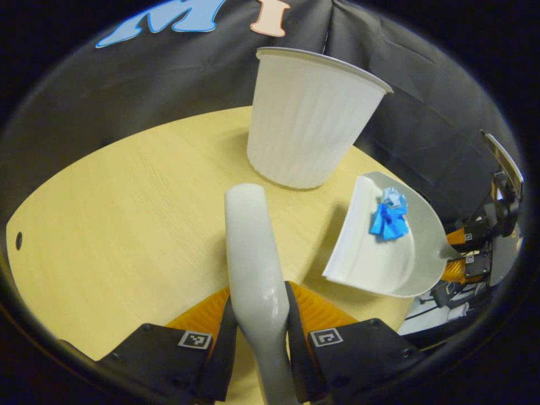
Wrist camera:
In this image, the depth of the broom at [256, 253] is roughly 0.12m.
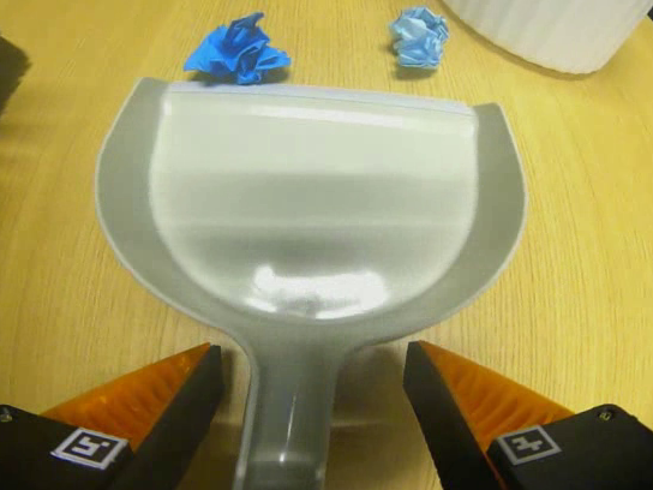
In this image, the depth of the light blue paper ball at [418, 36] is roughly 0.21m.
